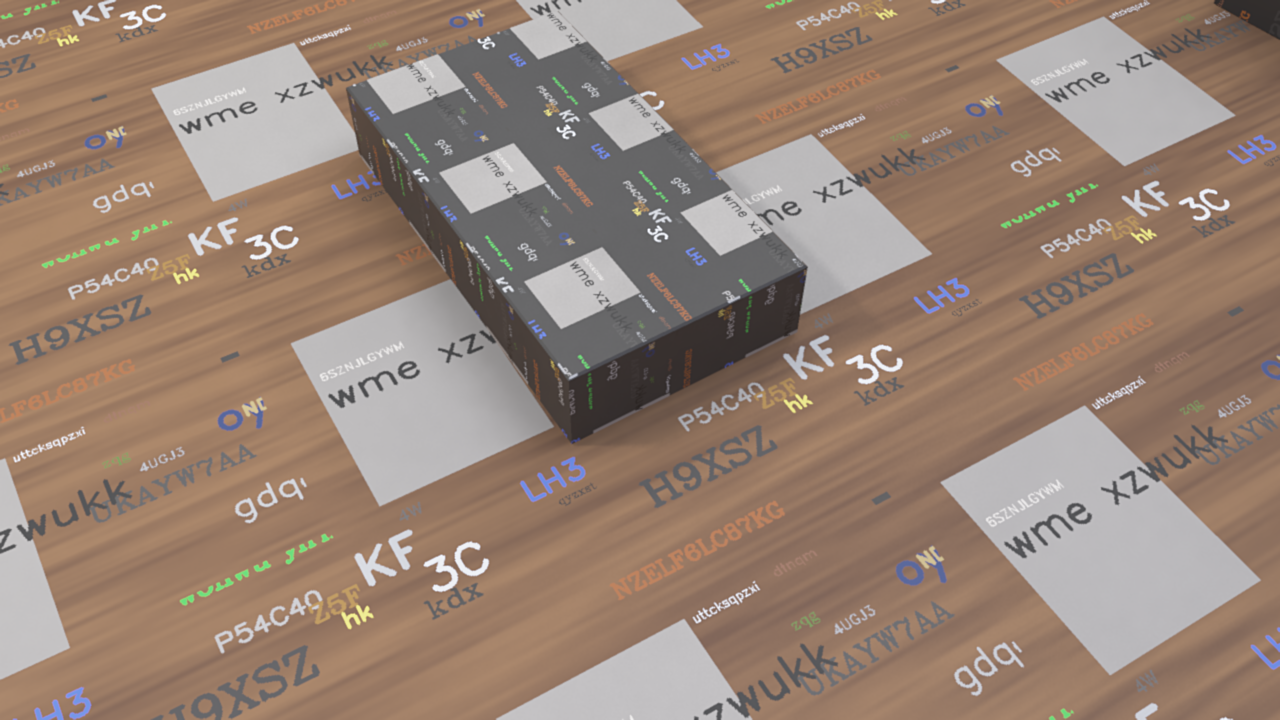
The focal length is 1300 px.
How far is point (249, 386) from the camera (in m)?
0.452
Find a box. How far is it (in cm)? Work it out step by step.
Location: (575, 221)
Edges: (460, 291), (676, 132)
Size in the image = sqrt((676 - 460)^2 + (291 - 132)^2) = 268 px
Real size: about 10.0 cm
Depth = focal length * real size / size in the image = 1300 * 10.0 / 268 = 48.5 cm
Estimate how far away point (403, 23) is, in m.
0.585
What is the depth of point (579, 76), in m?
0.506
